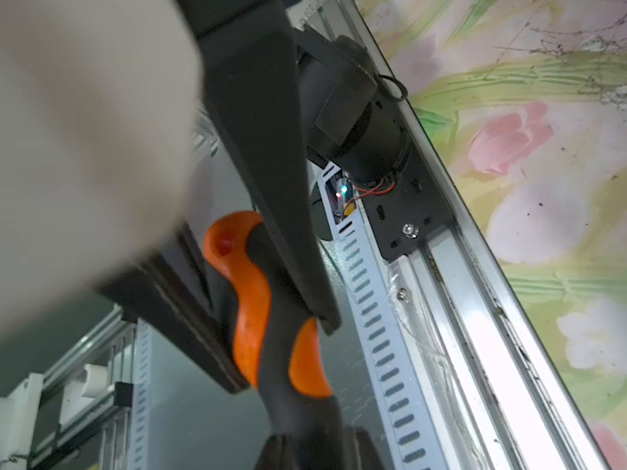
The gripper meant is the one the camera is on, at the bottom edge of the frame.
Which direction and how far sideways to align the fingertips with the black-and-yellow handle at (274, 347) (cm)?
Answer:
left by 1.0
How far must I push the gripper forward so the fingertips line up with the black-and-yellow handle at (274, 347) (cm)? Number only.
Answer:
1.7
